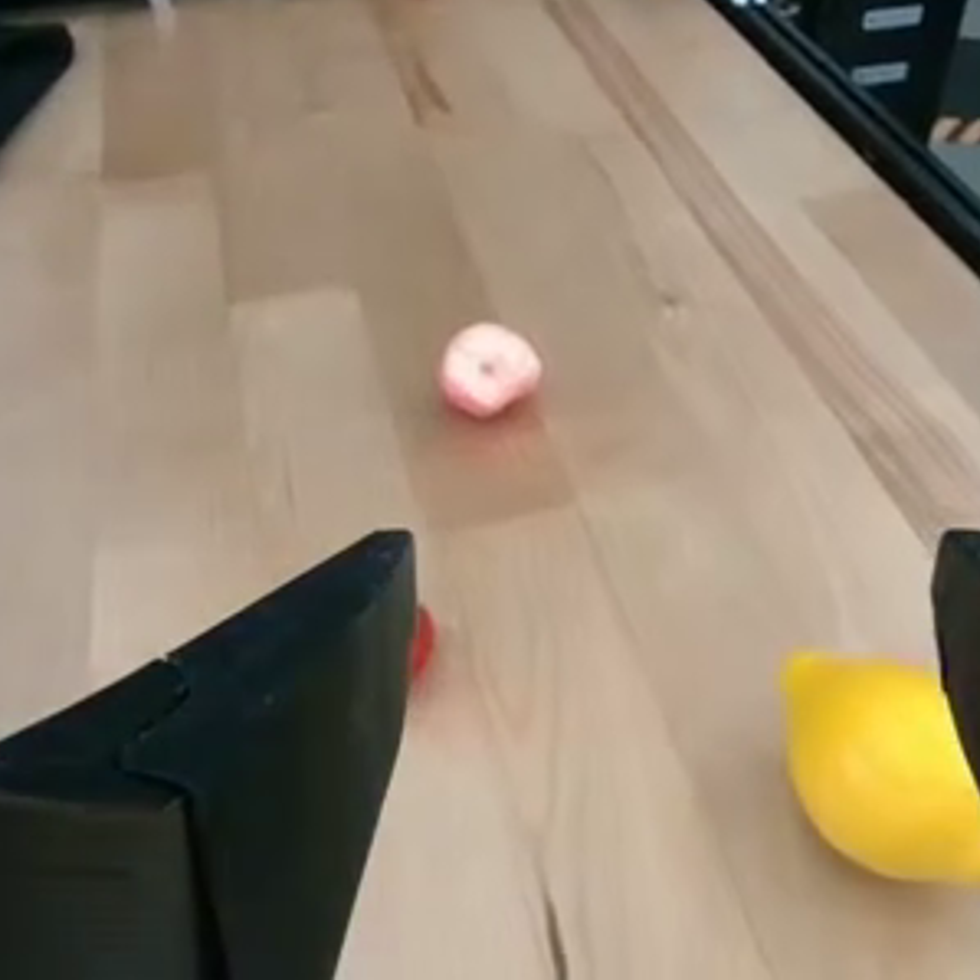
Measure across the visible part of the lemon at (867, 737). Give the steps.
Real span: about 5.0 cm
Edge pixels: (836, 654), (919, 878)
Span in pixels = sqrt((919 - 836)^2 + (878 - 654)^2) = 239 px
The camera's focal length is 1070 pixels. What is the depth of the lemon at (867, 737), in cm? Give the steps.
Depth = focal length * real span / span in pixels = 1070 * 5.0 / 239 = 22.4 cm
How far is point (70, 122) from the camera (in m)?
0.490
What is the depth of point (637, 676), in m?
0.280
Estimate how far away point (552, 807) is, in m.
0.252
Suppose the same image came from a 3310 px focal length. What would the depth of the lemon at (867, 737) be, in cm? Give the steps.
Depth = focal length * real span / span in pixels = 3310 * 5.0 / 239 = 69.2 cm
